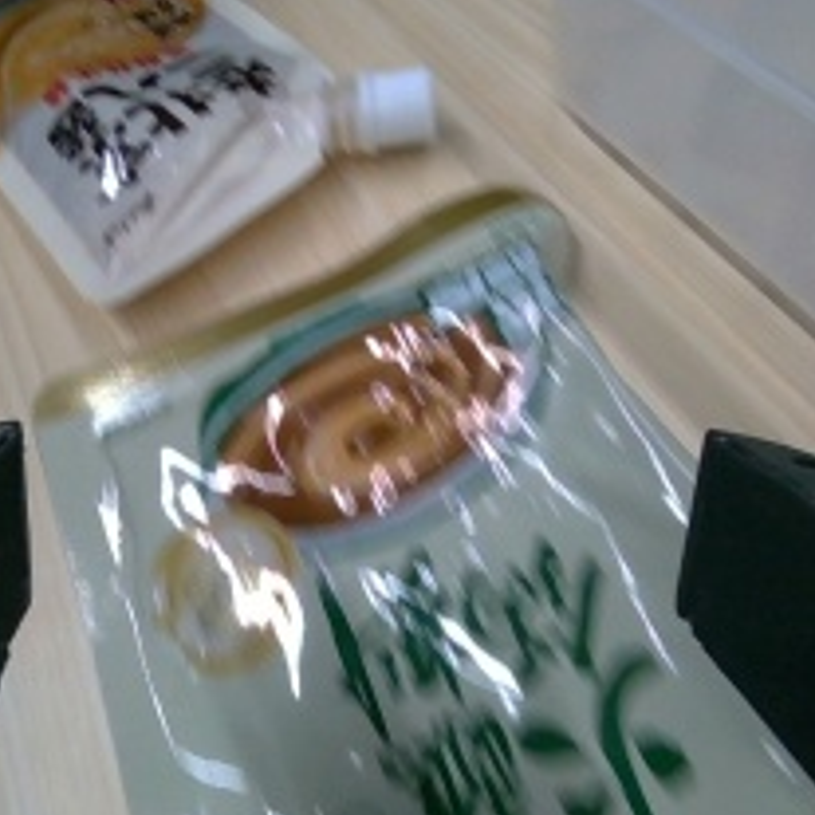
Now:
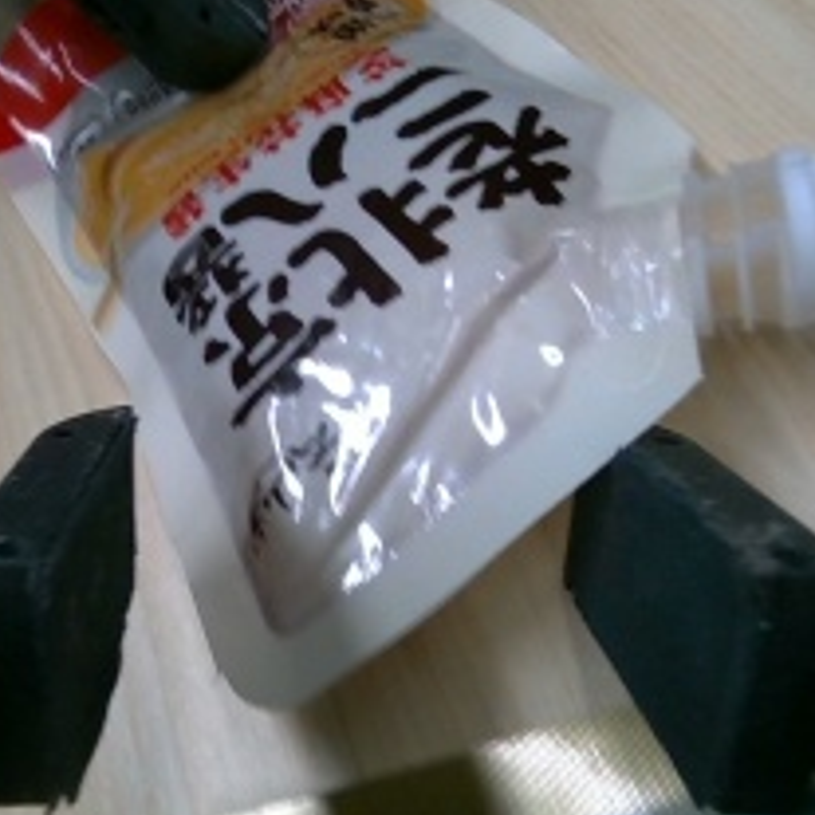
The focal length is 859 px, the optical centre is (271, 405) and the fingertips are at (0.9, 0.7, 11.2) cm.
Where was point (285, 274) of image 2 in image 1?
[122, 120]
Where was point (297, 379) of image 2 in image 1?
[132, 174]
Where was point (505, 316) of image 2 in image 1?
[238, 139]
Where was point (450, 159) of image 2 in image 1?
[213, 75]
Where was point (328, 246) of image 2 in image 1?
[147, 107]
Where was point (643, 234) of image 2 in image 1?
[302, 105]
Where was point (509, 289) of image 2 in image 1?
[241, 127]
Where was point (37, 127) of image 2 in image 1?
out of view
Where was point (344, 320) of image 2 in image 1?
[156, 142]
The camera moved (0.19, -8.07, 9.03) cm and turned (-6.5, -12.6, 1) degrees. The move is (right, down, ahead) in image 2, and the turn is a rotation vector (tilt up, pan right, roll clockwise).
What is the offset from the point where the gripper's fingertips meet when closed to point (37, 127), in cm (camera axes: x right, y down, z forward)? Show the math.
Same point in image 1: out of view, so can't triangulate
Depth by eye ≈ 18.1 cm
Right of the camera = (x - centre x) * depth / focal length = (37 - 271) * 18.1 / 859 = -4.9 cm
Down from the camera = (y - centre y) * depth / focal length = (127 - 405) * 18.1 / 859 = -5.9 cm
From the fingertips = (right, down, depth) - fingertips = (-4.9, -5.9, 18.1) - (0.9, 0.7, 11.2) = (-5.8, -6.6, 6.9) cm
Would the fingertips close on that exact spot? no
